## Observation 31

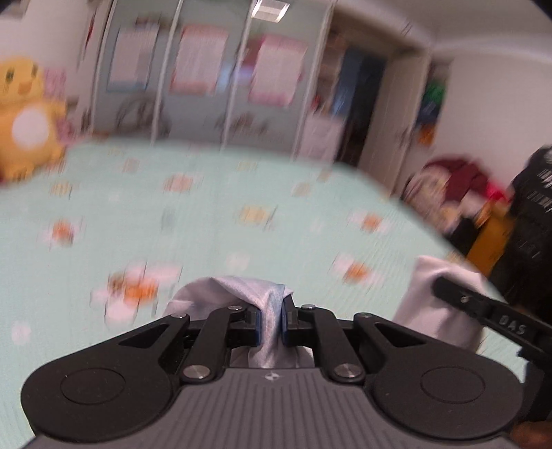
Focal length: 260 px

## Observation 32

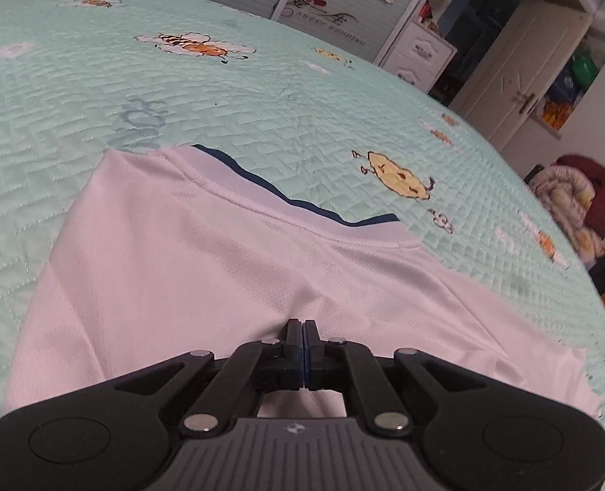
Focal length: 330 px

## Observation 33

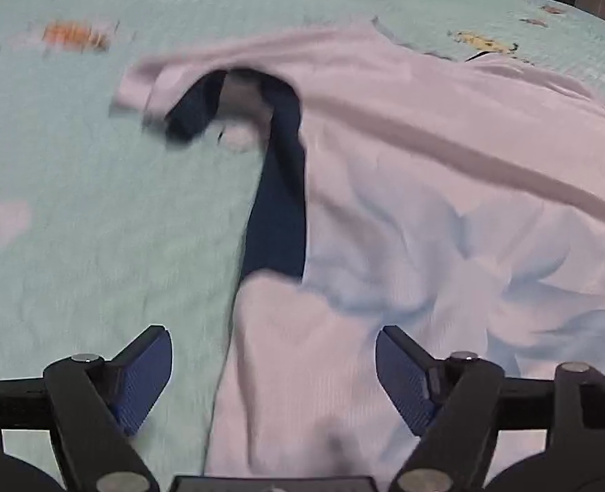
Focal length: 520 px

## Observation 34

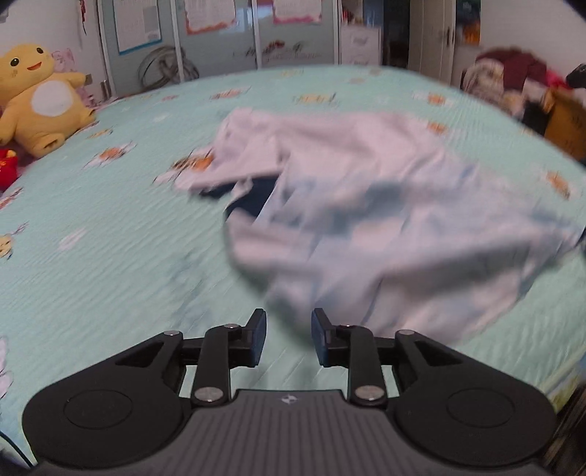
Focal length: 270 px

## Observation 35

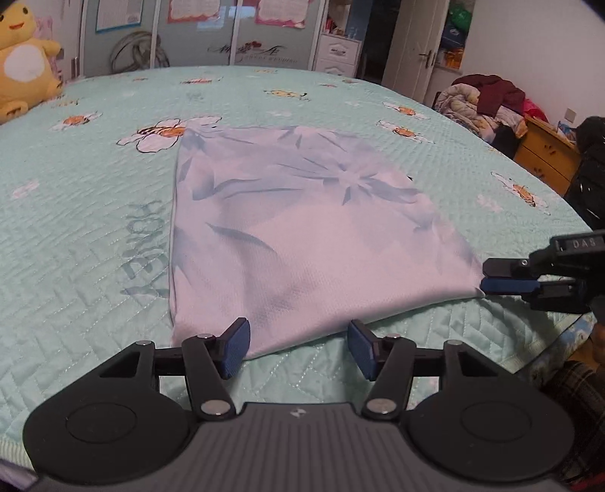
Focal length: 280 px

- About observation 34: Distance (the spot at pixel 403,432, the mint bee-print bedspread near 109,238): 1.2ft
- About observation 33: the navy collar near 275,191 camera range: 0.9ft
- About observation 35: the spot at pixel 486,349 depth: 0.5ft
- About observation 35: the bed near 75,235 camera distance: 0.6ft
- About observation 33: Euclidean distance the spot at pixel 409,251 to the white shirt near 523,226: 0.3ft
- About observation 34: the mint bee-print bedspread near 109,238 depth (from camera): 1.0ft
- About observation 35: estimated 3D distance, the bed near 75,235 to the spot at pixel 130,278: 0.3ft
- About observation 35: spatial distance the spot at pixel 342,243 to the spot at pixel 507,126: 5.3ft
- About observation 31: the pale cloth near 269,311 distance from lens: 0.4ft
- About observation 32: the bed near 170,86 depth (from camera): 0.8ft
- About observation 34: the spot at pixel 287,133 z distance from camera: 1.5ft
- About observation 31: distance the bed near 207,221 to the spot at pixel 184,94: 6.3ft
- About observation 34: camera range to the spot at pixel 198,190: 1.2ft
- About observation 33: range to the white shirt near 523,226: 0.9ft
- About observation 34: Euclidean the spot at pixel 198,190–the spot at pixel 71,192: 1.0ft
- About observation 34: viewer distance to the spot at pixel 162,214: 1.0ft
